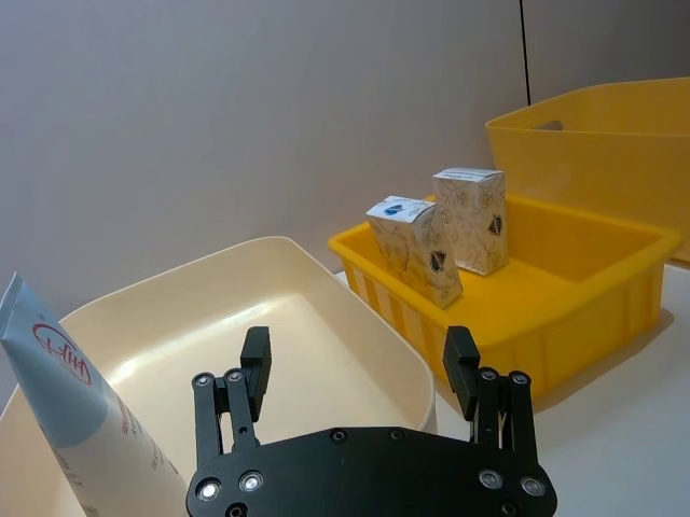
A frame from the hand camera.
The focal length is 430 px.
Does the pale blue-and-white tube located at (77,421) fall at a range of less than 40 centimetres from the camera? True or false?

true

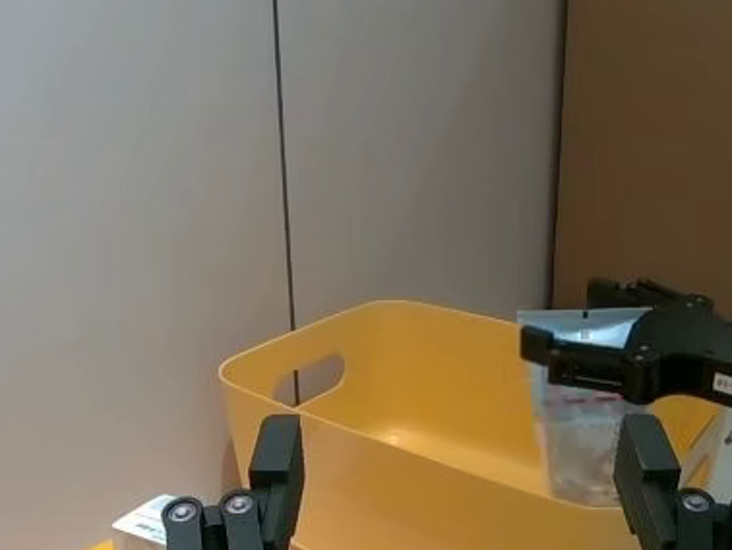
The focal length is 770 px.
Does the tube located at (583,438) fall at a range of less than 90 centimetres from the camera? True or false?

true

